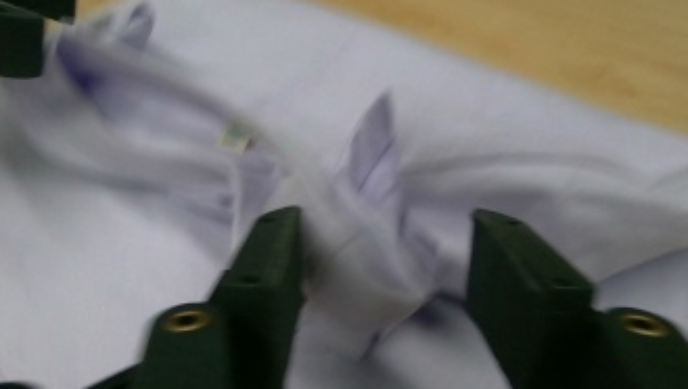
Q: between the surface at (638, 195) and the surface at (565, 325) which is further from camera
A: the surface at (638, 195)
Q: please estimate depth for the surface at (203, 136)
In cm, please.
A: 19.9 centimeters
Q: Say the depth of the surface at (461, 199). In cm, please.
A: 17.5 centimeters
